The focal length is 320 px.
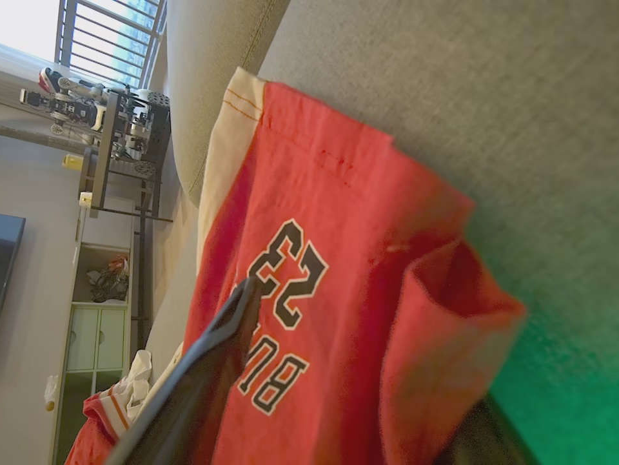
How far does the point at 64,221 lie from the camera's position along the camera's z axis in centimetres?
241.2

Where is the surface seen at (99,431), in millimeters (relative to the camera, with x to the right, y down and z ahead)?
(-218, 206, 329)

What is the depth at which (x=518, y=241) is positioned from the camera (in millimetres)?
65

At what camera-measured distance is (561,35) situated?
0.06m

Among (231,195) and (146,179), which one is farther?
(146,179)

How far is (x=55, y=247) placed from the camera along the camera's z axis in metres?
2.27

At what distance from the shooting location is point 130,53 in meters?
2.84

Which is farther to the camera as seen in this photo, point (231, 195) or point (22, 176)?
point (22, 176)

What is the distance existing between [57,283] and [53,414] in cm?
87.2

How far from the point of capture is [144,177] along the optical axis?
2.45 metres

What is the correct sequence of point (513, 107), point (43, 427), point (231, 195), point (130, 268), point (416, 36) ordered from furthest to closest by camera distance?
point (130, 268) > point (43, 427) > point (231, 195) > point (416, 36) > point (513, 107)

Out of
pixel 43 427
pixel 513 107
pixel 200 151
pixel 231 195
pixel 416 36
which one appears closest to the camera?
pixel 513 107

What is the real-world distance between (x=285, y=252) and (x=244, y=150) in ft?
0.18

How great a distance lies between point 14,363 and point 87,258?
719 mm

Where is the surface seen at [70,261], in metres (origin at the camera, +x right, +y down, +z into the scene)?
(-1.684, 0.208, 2.266)

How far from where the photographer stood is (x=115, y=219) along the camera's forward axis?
2309mm

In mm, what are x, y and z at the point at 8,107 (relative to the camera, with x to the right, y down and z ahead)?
(-2550, -1057, 2658)

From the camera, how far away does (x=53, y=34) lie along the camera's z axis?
8.610ft

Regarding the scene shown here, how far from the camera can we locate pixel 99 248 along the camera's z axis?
215.6cm

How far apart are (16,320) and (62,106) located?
138.8 cm

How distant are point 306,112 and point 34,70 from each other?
12.265ft

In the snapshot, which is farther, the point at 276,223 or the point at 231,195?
the point at 231,195

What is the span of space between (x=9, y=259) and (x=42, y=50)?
74.52 inches
